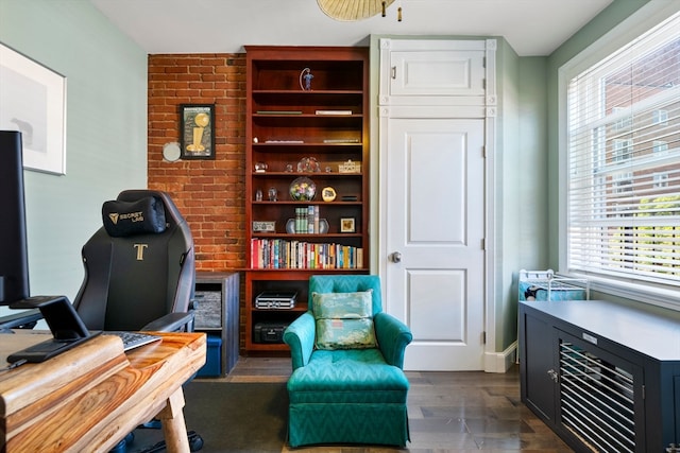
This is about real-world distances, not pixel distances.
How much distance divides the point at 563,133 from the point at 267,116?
248 cm

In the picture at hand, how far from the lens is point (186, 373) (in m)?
0.83

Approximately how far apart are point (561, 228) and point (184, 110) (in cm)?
342

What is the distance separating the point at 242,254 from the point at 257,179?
2.29 feet

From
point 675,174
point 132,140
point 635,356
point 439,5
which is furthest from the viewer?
point 132,140

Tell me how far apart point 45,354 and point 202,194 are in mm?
2760

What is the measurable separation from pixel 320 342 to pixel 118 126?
7.55 ft

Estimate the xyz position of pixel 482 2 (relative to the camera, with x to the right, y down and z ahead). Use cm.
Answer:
(100, -156, 238)

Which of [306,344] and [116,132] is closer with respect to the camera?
[306,344]

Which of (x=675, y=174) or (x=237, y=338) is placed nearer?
(x=675, y=174)

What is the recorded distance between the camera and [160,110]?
3.11m

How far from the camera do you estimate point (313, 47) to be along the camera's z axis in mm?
2949

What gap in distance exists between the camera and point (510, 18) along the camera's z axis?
254 cm

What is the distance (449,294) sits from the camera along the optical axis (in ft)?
9.12

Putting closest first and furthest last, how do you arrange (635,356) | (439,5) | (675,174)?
(635,356)
(675,174)
(439,5)

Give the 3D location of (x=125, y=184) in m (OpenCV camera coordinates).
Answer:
(-1.76, -0.35, 2.80)

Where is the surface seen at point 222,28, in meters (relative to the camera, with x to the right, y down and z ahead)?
(-0.93, -1.57, 2.69)

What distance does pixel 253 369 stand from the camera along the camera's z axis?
2.77m

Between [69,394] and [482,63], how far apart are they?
320 cm

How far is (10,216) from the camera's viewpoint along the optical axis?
0.58 m

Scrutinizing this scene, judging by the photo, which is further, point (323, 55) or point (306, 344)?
point (323, 55)

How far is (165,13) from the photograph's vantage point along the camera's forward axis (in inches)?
98.6

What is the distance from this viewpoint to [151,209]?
1710 millimetres
